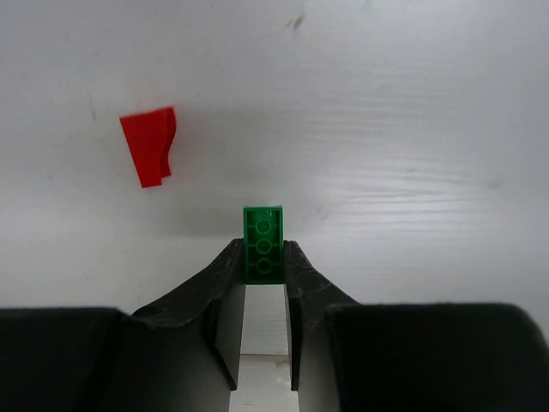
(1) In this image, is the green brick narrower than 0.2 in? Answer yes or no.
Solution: No.
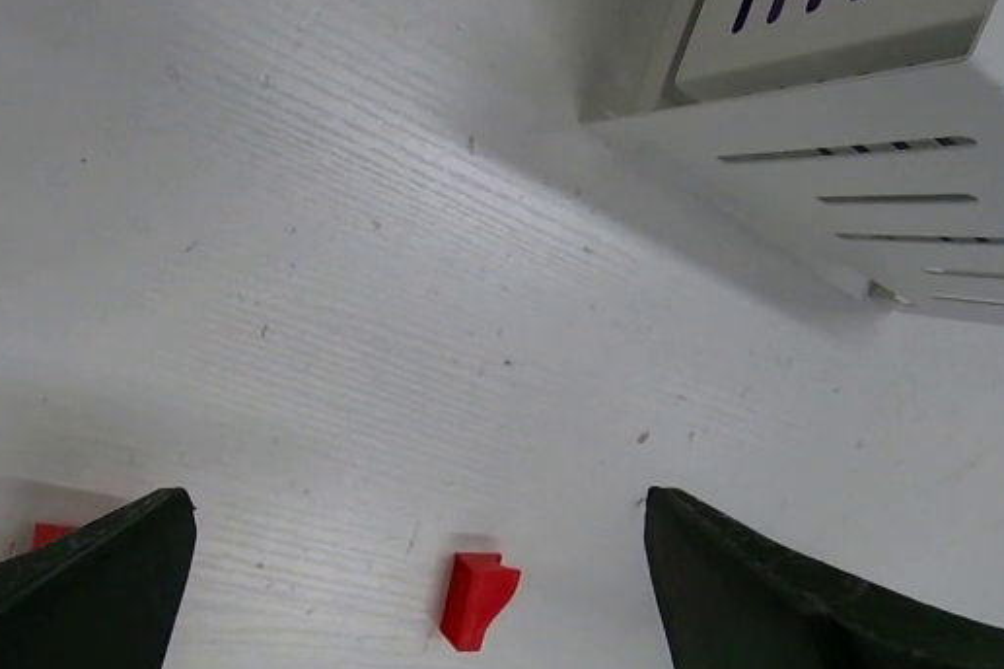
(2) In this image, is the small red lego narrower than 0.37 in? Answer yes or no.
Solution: No.
